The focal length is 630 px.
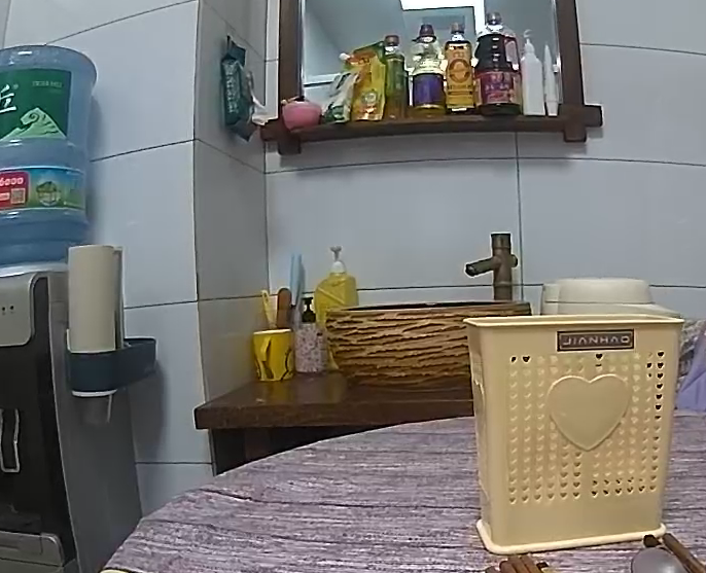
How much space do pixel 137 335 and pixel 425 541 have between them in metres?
0.870

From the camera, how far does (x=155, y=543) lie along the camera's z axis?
43.4cm

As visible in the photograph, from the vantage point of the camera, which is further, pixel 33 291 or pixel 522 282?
pixel 522 282

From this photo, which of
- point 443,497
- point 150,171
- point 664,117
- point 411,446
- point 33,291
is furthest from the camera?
point 664,117

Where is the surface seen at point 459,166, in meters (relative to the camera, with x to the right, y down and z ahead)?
(0.239, -0.285, 1.442)

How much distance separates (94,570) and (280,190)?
94.4 cm

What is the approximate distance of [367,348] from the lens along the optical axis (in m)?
1.067

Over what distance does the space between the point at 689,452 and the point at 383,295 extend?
0.954 metres

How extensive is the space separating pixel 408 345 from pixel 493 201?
547 millimetres

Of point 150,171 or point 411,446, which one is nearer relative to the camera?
point 411,446

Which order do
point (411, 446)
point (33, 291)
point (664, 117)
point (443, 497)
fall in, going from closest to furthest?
point (443, 497) < point (411, 446) < point (33, 291) < point (664, 117)

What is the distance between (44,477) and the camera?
0.890 metres

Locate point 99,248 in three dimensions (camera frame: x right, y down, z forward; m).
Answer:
(-0.392, -0.073, 0.929)

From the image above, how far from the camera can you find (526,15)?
142.3 cm

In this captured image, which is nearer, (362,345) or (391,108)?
(362,345)

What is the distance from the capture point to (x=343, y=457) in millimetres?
651

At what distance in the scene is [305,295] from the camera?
1483 millimetres

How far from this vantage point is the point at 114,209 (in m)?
1.156

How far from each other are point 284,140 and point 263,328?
1.459ft

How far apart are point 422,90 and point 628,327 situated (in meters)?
1.094

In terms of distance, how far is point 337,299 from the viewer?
1.410 metres

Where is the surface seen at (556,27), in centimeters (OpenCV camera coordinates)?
(45.6, -64.3, 137.6)

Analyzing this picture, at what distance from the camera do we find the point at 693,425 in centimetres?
67.1
